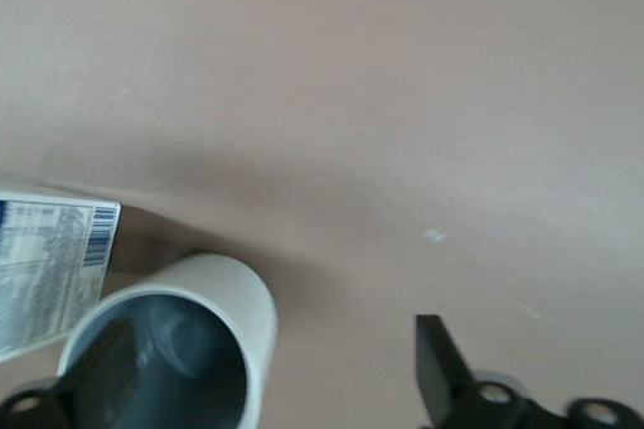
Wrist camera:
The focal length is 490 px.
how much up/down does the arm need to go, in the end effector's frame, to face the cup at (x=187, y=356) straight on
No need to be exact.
Around 64 millimetres down, I think.

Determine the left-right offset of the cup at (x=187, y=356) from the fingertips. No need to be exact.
Just about 54 millimetres left.

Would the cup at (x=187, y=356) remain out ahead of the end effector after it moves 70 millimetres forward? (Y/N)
Y.

